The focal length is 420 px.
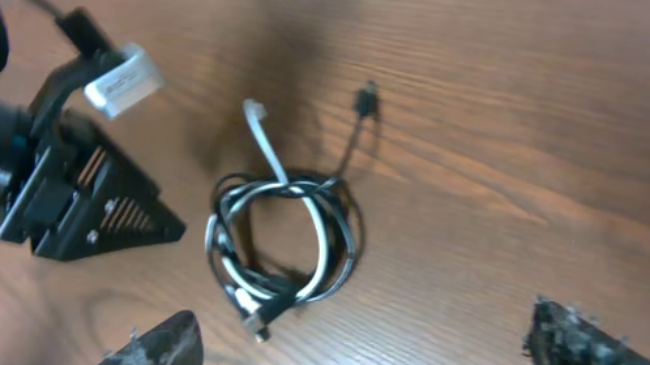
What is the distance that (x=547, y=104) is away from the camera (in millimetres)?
299

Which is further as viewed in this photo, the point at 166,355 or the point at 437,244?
the point at 437,244

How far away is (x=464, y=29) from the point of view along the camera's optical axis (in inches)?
13.69

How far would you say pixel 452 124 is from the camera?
0.327m

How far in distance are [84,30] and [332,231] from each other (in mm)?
210

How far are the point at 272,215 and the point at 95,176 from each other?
0.143m

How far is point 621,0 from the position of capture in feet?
0.981

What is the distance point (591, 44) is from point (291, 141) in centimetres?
25.0

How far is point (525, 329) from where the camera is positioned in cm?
26.2

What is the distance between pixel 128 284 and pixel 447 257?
307mm

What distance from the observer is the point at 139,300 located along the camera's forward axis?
40.8 cm

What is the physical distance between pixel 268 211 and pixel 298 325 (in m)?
0.101

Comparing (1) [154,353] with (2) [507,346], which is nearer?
(1) [154,353]

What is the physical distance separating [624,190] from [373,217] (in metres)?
0.173

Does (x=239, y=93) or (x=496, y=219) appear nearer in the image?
(x=496, y=219)

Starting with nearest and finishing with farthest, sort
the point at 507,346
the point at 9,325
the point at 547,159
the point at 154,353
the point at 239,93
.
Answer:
the point at 154,353
the point at 507,346
the point at 547,159
the point at 239,93
the point at 9,325

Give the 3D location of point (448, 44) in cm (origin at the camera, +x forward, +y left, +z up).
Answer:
(34.9, -10.3, 11.4)

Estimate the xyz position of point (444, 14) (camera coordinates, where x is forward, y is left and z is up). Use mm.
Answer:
(360, -102, 143)

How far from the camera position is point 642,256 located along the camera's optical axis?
0.245 meters

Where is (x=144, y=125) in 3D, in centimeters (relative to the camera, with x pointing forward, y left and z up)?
(48.0, 19.6, 6.2)

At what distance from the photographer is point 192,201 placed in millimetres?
417

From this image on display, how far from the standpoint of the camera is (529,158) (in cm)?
29.3

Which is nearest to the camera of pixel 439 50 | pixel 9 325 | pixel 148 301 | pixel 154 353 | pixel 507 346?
pixel 154 353
